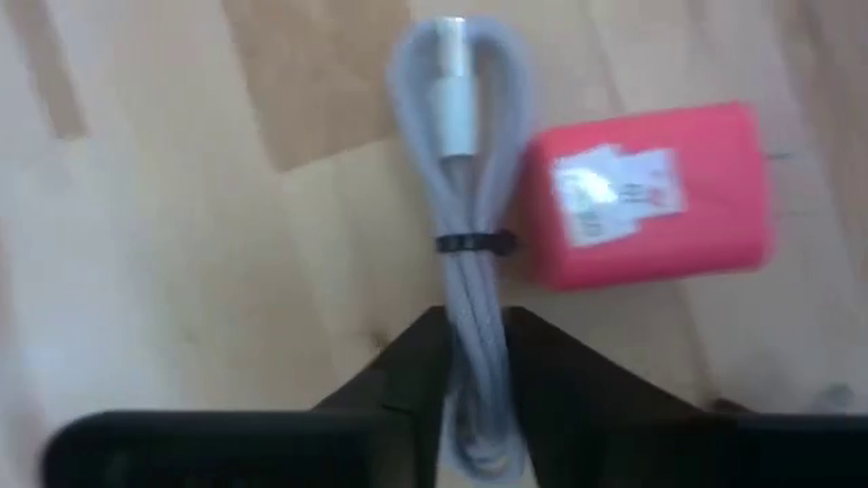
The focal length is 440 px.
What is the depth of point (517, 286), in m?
0.111
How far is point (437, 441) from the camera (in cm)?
8.1
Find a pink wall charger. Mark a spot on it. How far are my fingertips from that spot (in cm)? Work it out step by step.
Where the fingertips would meet: pixel (478, 322), depth ≈ 10.9 cm
Pink wall charger: pixel (643, 191), depth ≈ 7.8 cm
Forward = object depth - fingertip depth = 7.8 - 10.9 = -3.1 cm
Right of the fingertips ≈ 2.6 cm
Down from the fingertips ≈ -2.8 cm
Total distance = √(forward² + right² + down²) = √((-3.1)² + 2.6² + (-2.8)²) = 4.9 cm
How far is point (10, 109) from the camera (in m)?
0.112
